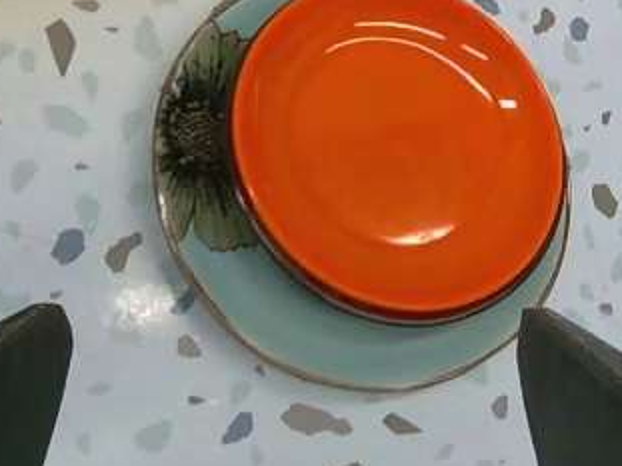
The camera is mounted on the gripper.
Where along the depth axis is point (51, 93), counting from the camera?

The distance from the camera to point (51, 93) comes out to 33.9 centimeters.

Find a red bowl. Give the pixel, then the depth in centimetres.

(401, 149), 34.5 centimeters

Any green plate in view? Write 1 for yes and 0 for no.

1

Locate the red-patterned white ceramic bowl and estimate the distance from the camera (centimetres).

I don't see any red-patterned white ceramic bowl in this image.

Estimate how far from the lens point (419, 71) is.

The depth of point (419, 71) is 35.3 centimeters.

